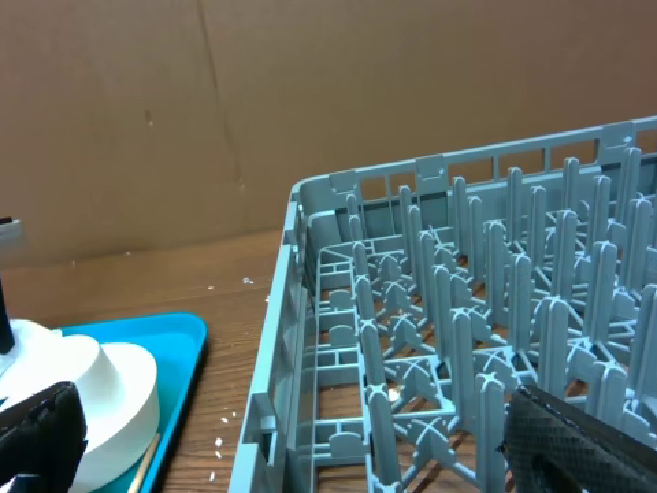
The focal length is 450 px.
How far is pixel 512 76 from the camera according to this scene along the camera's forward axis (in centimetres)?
54.8

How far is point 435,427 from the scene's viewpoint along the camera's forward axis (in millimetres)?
276

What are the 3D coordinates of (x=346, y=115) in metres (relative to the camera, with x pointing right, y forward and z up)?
(0.023, 0.572, 0.168)

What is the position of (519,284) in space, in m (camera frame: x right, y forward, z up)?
(0.127, 0.308, -0.025)

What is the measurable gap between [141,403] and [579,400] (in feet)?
0.936

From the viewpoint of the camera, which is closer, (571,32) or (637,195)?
(637,195)

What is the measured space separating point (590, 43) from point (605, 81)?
2.01 inches

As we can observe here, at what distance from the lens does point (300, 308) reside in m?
0.341

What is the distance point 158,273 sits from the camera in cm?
59.5

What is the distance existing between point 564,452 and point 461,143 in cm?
55.1

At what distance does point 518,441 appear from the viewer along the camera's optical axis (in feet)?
0.309

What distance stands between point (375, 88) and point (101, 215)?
1.445 feet

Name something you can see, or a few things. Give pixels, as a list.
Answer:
- rack [477, 274]

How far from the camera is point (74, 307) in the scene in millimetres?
547

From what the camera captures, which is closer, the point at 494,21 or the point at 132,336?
the point at 132,336

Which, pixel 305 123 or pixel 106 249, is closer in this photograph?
pixel 305 123

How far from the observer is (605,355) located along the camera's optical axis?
1.051 ft

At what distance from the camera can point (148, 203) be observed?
2.098ft
